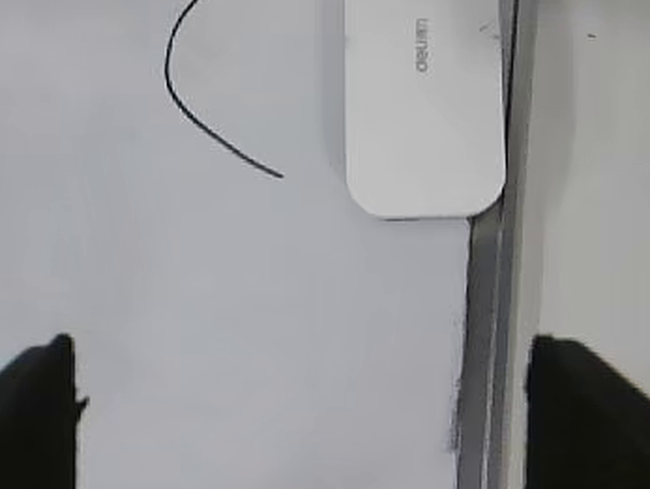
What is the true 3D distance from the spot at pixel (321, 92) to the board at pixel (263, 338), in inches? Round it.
Straight line: 4 inches.

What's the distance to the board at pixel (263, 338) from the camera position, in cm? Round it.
Close to 38 centimeters.

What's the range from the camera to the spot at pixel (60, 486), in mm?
111 millimeters from the camera.

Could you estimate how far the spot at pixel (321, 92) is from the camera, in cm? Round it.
About 39 centimeters.

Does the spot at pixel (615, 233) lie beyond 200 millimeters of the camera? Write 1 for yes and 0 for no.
1

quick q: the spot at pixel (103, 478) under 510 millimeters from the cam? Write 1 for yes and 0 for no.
1

